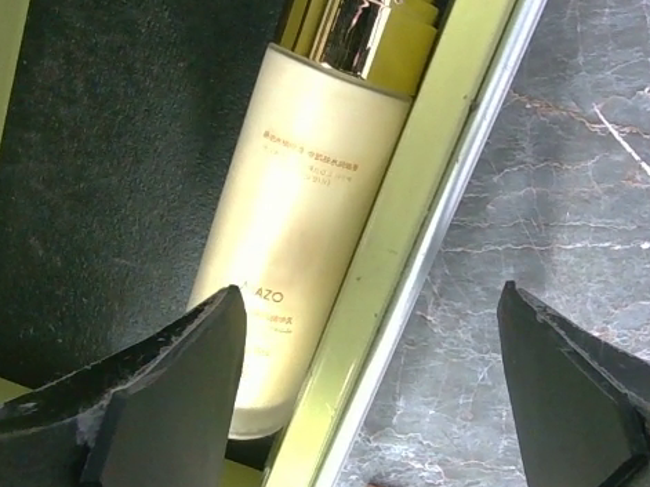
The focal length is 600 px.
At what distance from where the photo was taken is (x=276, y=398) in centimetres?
17.9

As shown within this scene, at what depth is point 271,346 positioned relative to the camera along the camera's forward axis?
0.566ft

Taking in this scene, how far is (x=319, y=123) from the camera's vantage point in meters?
0.152

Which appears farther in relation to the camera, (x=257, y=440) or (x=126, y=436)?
(x=257, y=440)

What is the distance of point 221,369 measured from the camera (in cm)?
12.3

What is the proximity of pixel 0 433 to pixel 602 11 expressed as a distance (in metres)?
0.189

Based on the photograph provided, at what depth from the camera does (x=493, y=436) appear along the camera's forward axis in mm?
223

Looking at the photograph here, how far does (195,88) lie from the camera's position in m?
0.198

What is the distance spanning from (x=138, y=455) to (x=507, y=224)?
0.151 m

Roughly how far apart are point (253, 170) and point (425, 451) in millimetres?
136

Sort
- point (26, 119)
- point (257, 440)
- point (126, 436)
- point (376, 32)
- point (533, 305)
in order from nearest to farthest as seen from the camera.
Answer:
point (126, 436) → point (533, 305) → point (376, 32) → point (26, 119) → point (257, 440)

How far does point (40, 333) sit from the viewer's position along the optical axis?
0.231 meters

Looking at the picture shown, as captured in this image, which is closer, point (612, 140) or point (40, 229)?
point (612, 140)

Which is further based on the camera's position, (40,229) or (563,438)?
(40,229)

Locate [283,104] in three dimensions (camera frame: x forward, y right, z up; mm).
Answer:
(153, -10, 36)

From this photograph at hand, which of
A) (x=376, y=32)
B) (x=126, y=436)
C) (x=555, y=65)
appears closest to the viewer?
(x=126, y=436)

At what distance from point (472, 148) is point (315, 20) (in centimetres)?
5.1

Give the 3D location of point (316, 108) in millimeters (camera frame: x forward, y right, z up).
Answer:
(151, -2, 34)

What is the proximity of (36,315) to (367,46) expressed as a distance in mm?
161

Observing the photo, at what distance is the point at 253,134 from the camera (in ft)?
0.524

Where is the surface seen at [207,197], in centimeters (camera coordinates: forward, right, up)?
(20.8, -3.9, 1.6)

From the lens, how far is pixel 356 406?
15.7 centimetres

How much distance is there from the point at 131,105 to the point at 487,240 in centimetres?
12.8
